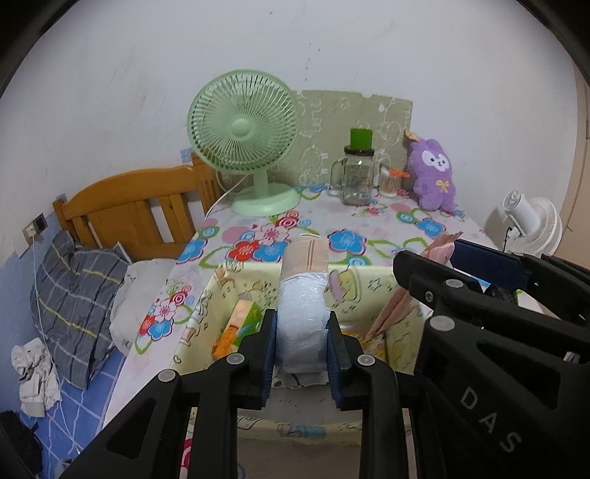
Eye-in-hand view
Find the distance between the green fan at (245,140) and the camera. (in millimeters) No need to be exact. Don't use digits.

three hundred sixty-two millimetres

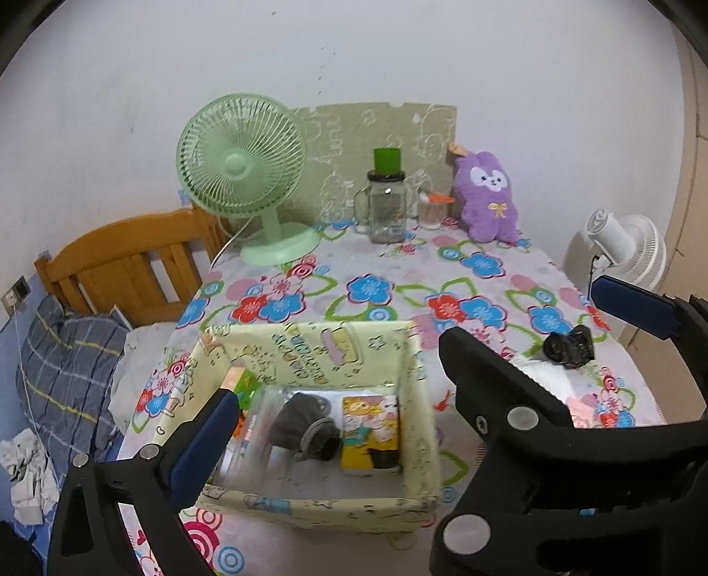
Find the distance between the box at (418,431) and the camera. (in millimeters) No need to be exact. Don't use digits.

one hundred sixty-five millimetres

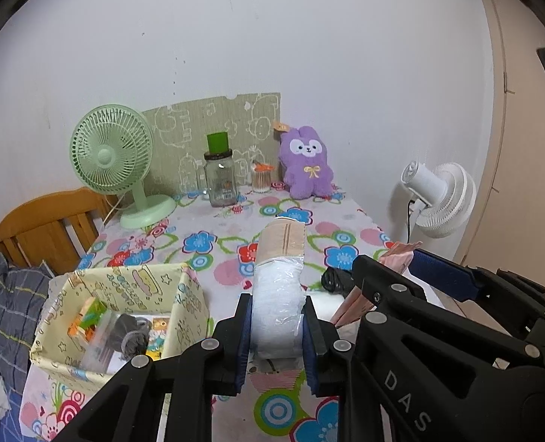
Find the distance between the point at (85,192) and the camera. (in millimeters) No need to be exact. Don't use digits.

five hundred seventy-four millimetres

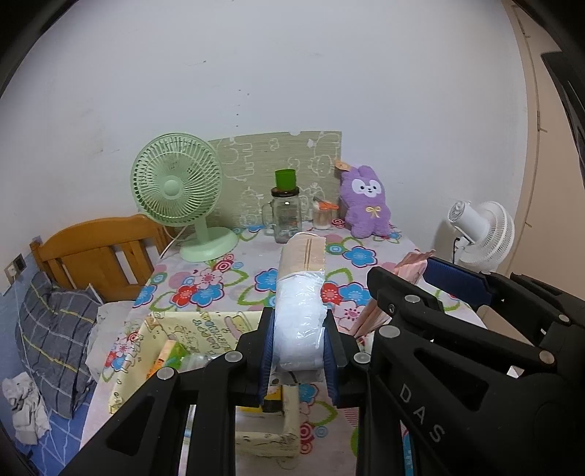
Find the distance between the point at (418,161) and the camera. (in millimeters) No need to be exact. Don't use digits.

six hundred forty-nine millimetres

